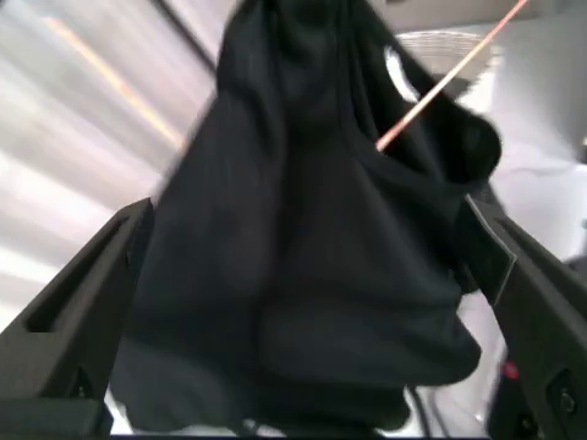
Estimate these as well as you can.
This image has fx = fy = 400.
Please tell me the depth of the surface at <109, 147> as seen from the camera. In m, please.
About 1.185m from the camera.
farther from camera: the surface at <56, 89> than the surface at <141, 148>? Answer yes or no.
no
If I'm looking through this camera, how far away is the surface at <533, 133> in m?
The camera is 1.236m from the surface at <533, 133>.
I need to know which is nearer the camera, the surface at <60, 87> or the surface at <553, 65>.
The surface at <60, 87>.
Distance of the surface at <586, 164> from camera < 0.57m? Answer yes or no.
no
